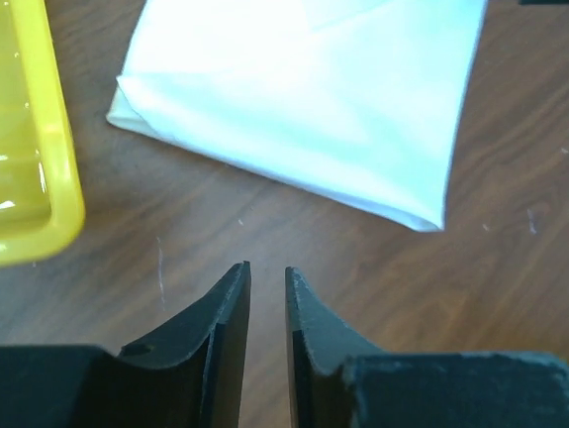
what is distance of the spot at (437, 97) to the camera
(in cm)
I'd say 30.3 centimeters.
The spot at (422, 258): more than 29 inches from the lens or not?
Nope.
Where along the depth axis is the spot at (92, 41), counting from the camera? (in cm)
Close to 21.5 centimeters.
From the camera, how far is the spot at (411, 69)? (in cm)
The camera is 29.4 centimeters from the spot at (411, 69).
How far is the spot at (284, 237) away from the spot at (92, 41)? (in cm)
Looks like 16.5 centimeters.
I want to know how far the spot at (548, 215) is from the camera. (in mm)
Close to 373 millimeters.
